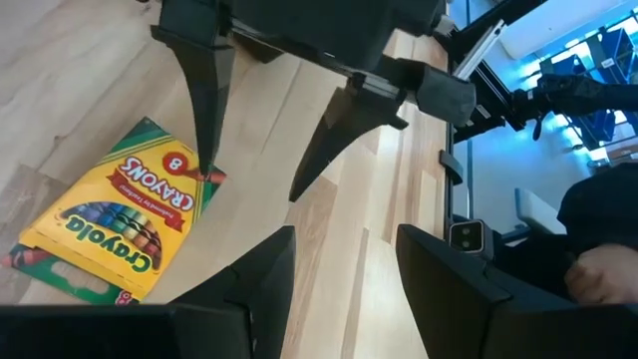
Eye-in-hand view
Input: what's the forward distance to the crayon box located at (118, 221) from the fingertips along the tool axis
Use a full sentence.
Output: Only counting the approach direction, the crayon box located at (118, 221) is forward of the fingertip plane by 7.6 centimeters.
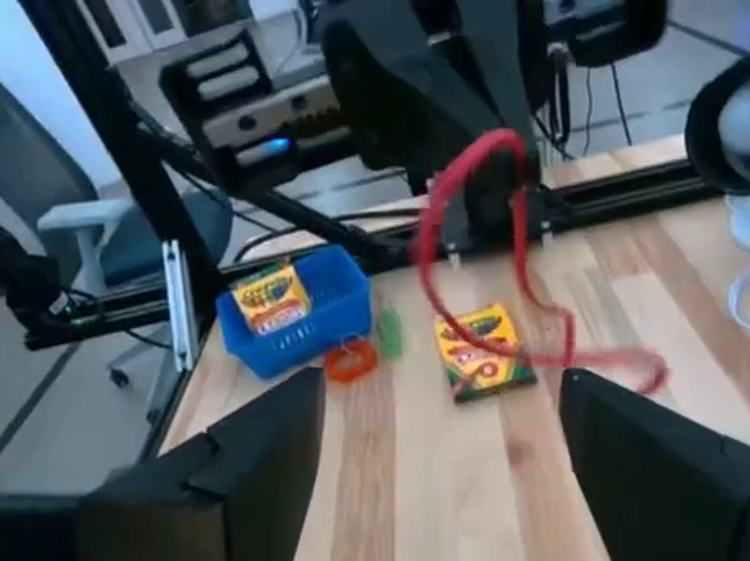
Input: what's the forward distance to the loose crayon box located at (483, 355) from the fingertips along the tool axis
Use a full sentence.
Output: Only counting the approach direction, the loose crayon box located at (483, 355) is forward of the fingertip plane by 33.5 centimeters.
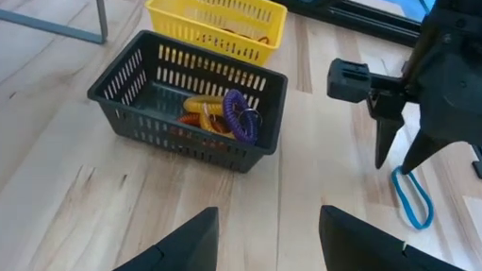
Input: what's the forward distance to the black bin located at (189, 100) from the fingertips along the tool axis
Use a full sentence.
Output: Only counting the approach direction, the black bin located at (189, 100) is forward of the fingertip plane by 21.3 centimeters.
